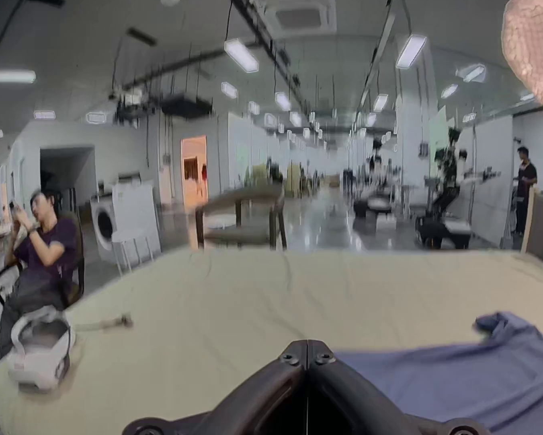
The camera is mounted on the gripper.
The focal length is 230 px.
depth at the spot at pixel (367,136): 7.06m
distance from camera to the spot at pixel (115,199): 1.96m
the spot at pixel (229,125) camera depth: 6.78m
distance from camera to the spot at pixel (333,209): 5.03m
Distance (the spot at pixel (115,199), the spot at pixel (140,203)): 0.34m
